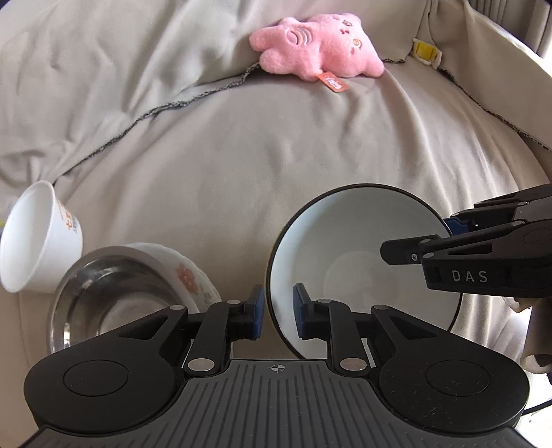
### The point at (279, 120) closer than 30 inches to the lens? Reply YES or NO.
YES

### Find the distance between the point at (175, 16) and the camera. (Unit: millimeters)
approximately 275 millimeters

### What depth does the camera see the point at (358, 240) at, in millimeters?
approximately 166 millimeters

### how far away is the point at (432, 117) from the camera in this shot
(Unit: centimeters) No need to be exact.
approximately 37 centimeters

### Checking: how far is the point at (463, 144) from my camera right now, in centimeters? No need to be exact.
approximately 35 centimeters

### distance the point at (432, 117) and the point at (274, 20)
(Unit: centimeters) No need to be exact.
approximately 34 centimeters

